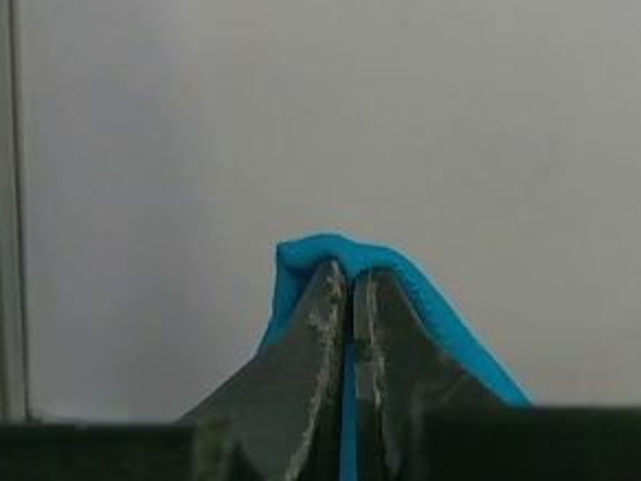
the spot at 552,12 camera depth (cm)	52.9
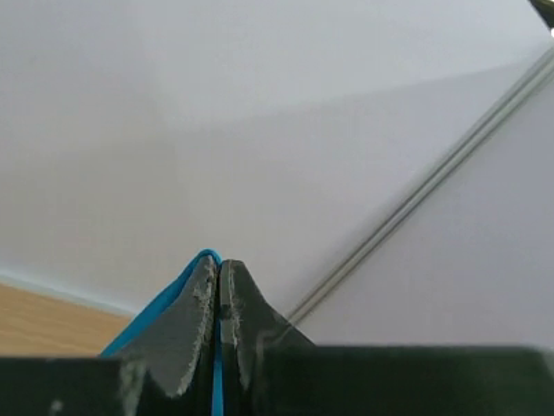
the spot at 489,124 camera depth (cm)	113.9
